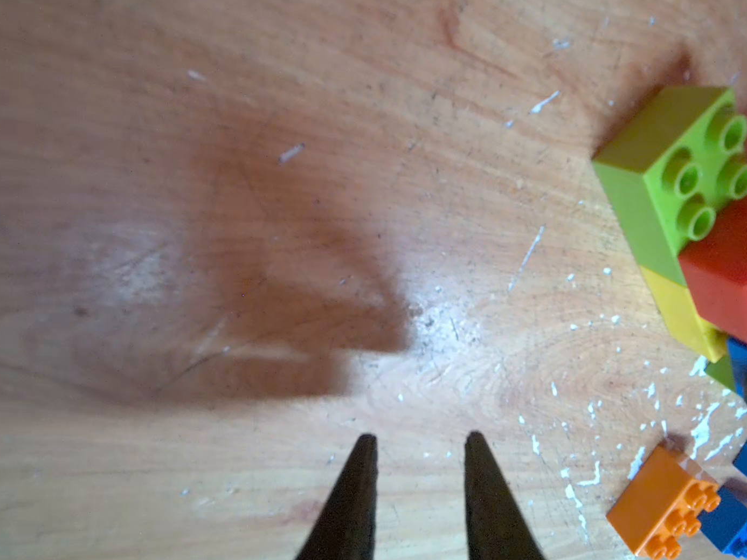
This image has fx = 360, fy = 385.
<question>Looking from the gripper camera, is the orange brick at (x=671, y=492) or the lime brick at (x=675, y=168) the one farther from the fingertips?</question>
<answer>The orange brick.</answer>
<question>Gripper fingertips to the yellow brick at (x=689, y=328), straight line: at most 6 centimeters? Write 1 for yes and 0 for no.</question>
<answer>0</answer>
